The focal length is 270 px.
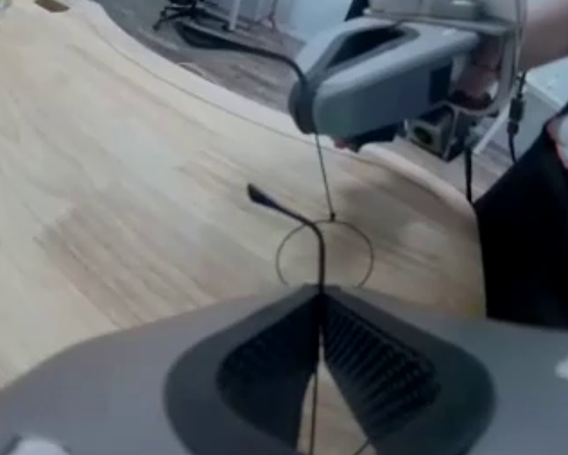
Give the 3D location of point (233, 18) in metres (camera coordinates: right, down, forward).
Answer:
(-0.526, -1.891, 2.015)

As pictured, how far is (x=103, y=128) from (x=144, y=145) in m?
0.042

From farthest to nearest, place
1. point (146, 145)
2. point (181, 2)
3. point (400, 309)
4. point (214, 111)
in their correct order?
1. point (181, 2)
2. point (214, 111)
3. point (146, 145)
4. point (400, 309)

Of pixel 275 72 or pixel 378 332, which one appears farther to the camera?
pixel 275 72

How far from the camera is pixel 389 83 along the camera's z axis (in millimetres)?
98

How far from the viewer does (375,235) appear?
20.6 cm

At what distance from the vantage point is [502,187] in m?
0.236

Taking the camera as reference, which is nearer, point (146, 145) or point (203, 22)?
point (146, 145)

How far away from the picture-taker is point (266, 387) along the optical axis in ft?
0.265

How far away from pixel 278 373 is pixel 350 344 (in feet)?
0.085

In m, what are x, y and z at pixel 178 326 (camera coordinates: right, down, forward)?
(-0.030, 0.029, 0.078)

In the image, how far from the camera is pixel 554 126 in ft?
0.577

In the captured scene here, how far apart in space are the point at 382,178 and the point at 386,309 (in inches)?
7.25

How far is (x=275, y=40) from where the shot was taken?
2.185 m

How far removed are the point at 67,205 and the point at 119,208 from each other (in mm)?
35

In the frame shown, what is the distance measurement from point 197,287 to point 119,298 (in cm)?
4.2

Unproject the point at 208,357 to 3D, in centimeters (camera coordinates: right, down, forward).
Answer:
(-1.8, 3.1, 6.4)

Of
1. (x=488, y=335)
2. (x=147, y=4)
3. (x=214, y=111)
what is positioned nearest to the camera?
(x=488, y=335)

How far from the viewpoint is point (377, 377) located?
79mm

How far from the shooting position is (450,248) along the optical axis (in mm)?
216

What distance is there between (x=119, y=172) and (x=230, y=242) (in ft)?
0.308

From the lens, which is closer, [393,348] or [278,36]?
[393,348]

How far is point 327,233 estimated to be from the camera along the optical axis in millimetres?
196
